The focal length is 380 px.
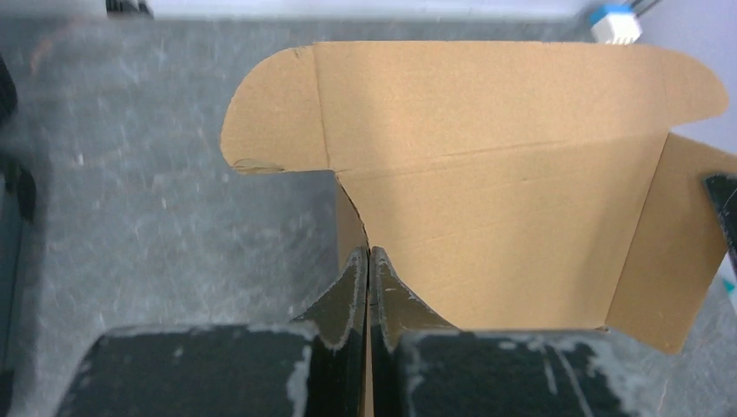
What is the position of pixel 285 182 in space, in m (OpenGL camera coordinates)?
(-0.093, 0.029, -0.391)

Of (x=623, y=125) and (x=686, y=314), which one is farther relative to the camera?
(x=686, y=314)

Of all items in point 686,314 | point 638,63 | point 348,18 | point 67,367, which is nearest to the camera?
point 638,63

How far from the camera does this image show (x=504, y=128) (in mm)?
213

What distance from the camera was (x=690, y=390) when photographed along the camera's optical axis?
498 millimetres

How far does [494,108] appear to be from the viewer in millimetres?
207

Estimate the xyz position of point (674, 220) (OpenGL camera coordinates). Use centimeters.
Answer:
(21.5, -0.8, -26.7)

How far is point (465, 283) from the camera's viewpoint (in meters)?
0.24

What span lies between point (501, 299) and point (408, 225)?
10.1 centimetres

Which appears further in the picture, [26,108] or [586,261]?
[26,108]

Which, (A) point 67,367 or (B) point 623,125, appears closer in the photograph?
(B) point 623,125

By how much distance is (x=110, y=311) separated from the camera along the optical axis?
314mm

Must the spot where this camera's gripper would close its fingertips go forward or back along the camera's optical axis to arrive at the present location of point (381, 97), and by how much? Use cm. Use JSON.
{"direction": "forward", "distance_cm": 3.4}

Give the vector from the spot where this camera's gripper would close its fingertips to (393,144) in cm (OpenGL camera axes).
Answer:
(1.1, 5.1, -4.1)

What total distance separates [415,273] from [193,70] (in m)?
0.33

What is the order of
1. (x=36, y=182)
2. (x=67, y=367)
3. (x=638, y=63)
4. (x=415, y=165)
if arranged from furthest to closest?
(x=36, y=182) → (x=67, y=367) → (x=638, y=63) → (x=415, y=165)

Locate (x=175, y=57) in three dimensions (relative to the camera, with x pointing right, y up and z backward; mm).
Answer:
(-207, 157, -386)

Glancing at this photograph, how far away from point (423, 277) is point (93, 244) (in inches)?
11.42

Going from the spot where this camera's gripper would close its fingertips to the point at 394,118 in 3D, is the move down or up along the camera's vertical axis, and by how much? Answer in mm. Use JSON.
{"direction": "up", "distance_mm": 64}

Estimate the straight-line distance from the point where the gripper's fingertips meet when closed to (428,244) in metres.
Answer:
0.07

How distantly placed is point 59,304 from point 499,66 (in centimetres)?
37.5

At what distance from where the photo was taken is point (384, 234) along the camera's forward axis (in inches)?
7.95

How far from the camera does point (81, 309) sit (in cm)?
30.7

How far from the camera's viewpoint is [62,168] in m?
0.33

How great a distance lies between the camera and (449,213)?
0.22 m

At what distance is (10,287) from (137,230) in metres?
0.09

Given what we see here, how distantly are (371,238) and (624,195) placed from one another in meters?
0.19
